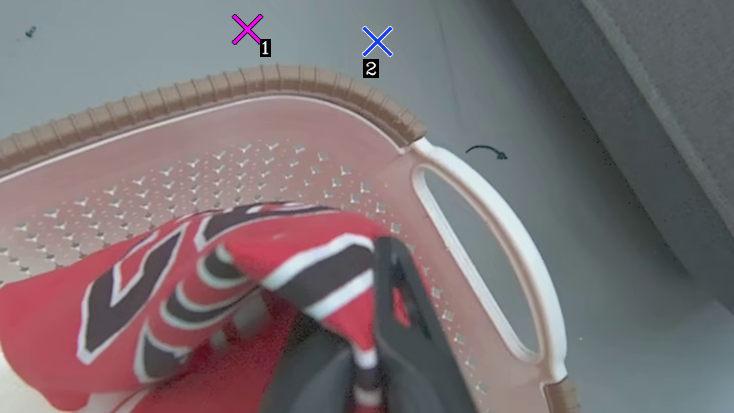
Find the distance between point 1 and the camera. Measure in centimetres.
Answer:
39.8cm.
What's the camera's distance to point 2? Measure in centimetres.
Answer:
42.5cm.
